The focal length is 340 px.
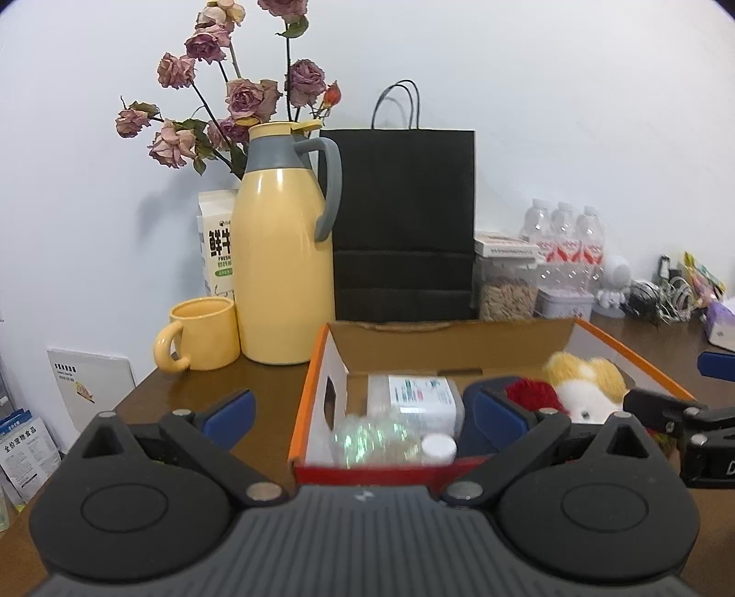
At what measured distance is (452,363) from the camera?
0.407 m

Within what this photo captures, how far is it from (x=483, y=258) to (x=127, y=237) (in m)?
0.770

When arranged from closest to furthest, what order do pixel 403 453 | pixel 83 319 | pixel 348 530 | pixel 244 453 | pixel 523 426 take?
pixel 348 530
pixel 523 426
pixel 403 453
pixel 244 453
pixel 83 319

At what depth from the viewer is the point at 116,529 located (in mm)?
38

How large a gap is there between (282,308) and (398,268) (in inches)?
8.40

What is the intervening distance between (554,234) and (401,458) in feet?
1.920

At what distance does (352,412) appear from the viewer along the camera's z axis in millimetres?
339

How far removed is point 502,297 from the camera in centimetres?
54.0

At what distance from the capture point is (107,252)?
672 millimetres

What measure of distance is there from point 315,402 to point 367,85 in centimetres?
58.6

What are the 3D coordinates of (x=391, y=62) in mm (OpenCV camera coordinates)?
(51, -473, 541)

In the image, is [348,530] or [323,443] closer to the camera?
[348,530]

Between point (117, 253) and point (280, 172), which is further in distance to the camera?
point (117, 253)

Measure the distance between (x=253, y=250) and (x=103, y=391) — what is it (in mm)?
822

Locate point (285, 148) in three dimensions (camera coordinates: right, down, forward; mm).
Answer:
(-100, -198, 387)

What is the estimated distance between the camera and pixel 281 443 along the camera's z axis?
0.290 metres

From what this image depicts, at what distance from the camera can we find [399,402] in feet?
0.907

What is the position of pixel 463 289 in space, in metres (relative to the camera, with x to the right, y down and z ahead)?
(0.162, -0.029, 0.549)

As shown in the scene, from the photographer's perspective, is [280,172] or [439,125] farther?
[439,125]

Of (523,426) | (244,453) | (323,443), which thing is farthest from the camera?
(244,453)

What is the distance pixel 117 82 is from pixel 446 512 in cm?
99.4

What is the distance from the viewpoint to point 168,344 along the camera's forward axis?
36.4cm

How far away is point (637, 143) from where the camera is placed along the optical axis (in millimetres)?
548
